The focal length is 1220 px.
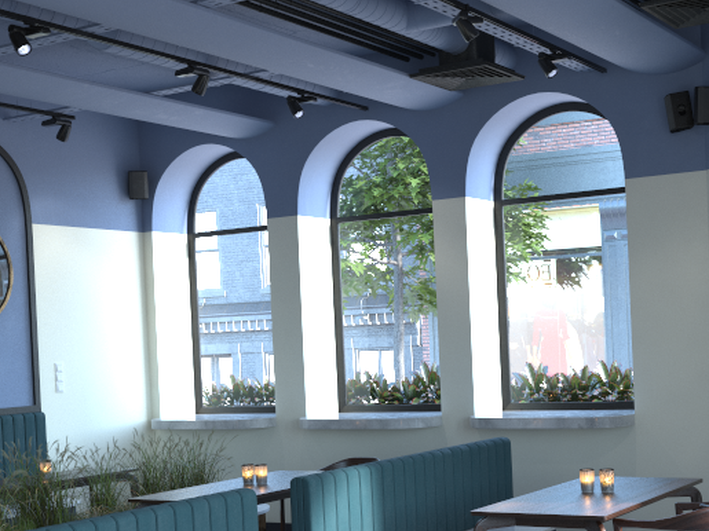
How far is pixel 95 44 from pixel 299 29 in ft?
5.56

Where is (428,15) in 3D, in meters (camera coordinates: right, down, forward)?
(0.47, -1.57, 7.80)

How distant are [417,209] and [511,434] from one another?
2.14 metres

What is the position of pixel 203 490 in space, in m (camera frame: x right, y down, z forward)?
(-0.90, 1.34, 7.25)

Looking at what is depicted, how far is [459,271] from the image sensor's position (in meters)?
9.40

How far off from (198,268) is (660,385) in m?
4.77

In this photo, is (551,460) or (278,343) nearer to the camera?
(551,460)

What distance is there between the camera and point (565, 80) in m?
8.97

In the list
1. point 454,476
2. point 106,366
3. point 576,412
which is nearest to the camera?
point 454,476

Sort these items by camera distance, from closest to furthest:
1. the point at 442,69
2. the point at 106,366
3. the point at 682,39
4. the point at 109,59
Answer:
the point at 682,39 < the point at 442,69 < the point at 109,59 < the point at 106,366

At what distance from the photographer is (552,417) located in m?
8.61

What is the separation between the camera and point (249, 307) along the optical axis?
11156 mm

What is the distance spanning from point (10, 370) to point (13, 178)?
1.54 meters

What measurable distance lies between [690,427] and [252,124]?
4.34m

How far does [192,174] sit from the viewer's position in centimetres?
1138

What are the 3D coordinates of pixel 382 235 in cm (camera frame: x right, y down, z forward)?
(24, -25, 1039)

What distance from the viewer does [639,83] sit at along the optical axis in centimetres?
865

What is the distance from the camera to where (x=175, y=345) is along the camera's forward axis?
11.3 metres

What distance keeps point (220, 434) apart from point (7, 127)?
3083 millimetres

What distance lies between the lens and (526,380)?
9602mm

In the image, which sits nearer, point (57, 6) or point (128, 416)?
point (57, 6)

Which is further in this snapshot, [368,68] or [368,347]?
[368,347]

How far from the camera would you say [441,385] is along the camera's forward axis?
31.0ft
